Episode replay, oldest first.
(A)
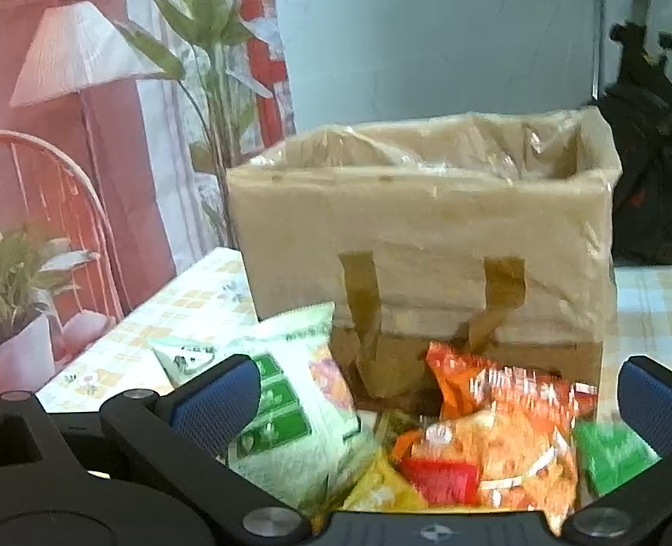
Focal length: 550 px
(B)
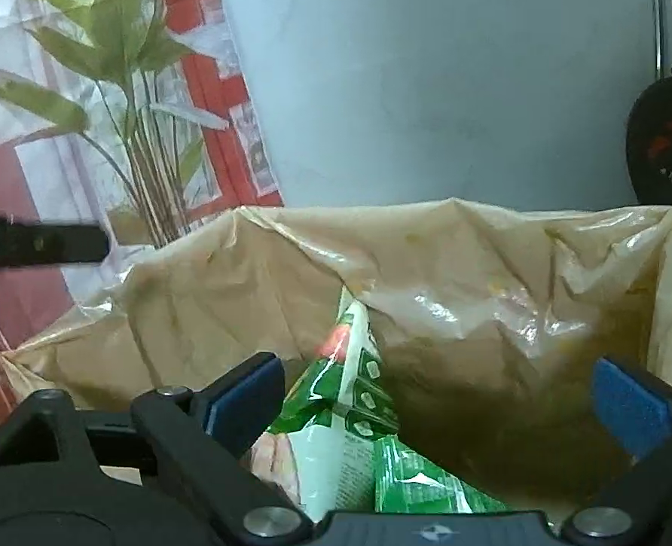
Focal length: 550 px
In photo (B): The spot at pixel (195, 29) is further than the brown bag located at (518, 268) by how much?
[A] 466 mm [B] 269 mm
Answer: A
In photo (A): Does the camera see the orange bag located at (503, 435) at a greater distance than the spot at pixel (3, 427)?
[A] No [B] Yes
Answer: B
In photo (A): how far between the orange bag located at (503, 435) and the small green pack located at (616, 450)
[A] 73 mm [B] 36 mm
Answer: A
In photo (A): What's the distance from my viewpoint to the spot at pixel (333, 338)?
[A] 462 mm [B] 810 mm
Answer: A
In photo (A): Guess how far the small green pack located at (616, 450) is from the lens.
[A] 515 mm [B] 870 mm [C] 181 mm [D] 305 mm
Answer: D
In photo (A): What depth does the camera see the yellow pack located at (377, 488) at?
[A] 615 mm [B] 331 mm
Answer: B
